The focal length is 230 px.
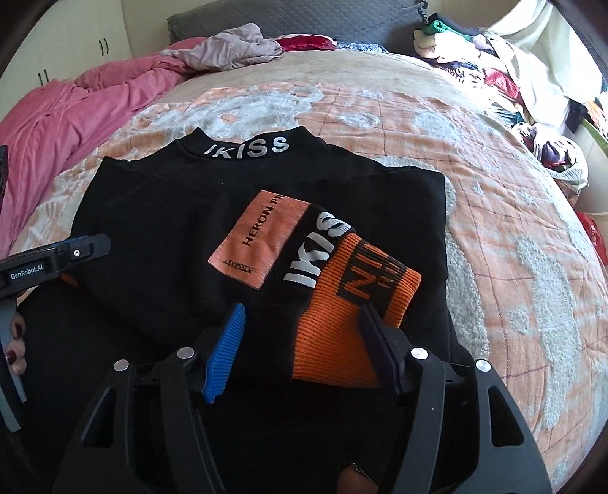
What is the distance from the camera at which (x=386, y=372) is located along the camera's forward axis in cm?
6.8

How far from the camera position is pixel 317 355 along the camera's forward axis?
99 mm

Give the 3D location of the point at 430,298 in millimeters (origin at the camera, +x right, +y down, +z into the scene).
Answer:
(71, 27, 112)

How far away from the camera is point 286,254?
136 millimetres

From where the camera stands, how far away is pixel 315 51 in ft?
3.138

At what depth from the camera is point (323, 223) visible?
0.142m

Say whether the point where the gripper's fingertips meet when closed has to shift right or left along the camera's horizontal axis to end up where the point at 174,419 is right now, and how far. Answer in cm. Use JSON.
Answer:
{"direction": "left", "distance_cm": 3.3}

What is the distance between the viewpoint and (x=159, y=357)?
4.05 inches

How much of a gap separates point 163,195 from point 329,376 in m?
0.197

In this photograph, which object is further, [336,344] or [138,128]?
[138,128]

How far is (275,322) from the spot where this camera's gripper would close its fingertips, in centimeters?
2.4

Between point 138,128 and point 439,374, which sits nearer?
point 439,374

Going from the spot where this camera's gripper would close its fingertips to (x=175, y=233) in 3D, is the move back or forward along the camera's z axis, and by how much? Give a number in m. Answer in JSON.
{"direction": "forward", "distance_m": 0.021}

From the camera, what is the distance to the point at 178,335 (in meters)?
0.109

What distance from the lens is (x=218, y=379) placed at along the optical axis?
0.068 m

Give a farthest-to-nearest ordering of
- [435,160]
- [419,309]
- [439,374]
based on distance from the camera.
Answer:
[435,160]
[419,309]
[439,374]

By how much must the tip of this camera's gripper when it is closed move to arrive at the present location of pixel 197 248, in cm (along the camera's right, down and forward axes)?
(-6.8, -3.7, 0.9)

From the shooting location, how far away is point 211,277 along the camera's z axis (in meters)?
0.128

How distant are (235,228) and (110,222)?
0.131 meters

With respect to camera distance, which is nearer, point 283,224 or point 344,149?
point 283,224

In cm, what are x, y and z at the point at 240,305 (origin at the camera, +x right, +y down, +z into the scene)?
(-3.0, 2.8, 11.0)

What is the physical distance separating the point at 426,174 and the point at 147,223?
0.235m

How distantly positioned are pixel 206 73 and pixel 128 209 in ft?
3.319

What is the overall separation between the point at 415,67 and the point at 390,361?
46.31 inches

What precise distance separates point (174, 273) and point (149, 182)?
0.132 m

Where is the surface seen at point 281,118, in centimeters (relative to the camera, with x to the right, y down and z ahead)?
(-2.9, -18.5, 29.3)

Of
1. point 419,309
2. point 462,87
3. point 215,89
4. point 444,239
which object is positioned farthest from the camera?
point 462,87
